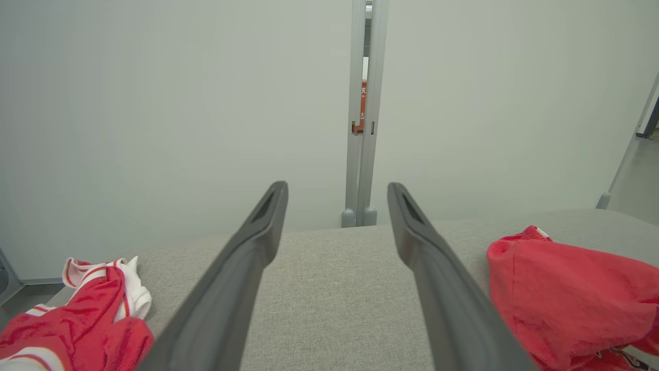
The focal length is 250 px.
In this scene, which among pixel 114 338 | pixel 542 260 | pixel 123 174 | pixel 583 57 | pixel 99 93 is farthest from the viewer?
pixel 583 57

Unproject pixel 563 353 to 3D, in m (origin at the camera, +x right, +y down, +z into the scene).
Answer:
(0.183, 0.137, 0.185)

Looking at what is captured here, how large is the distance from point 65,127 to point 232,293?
0.770 meters

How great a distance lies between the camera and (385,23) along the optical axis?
575 mm

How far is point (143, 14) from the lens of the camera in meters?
0.493

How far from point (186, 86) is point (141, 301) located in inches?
18.38

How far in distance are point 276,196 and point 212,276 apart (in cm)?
3.6

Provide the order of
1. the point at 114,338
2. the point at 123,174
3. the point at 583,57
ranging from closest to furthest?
the point at 114,338
the point at 123,174
the point at 583,57

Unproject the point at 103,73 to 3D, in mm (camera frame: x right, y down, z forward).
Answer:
(-490, -227, 519)

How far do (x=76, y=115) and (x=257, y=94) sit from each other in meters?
0.411

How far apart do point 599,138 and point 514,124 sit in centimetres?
36.7

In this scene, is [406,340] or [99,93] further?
[99,93]

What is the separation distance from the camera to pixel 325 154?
2.204 feet

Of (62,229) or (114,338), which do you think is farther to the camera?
(62,229)

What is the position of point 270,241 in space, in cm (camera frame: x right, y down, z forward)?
(-1.9, 2.1, 8.2)

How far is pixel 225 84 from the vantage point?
1.867ft

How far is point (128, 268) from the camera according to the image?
30.7 cm

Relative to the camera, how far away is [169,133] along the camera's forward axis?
1.931ft

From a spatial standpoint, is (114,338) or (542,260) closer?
(114,338)

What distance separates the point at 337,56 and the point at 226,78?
262 millimetres

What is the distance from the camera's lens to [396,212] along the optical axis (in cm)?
9.4

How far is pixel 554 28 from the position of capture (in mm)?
638

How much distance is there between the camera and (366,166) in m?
0.707
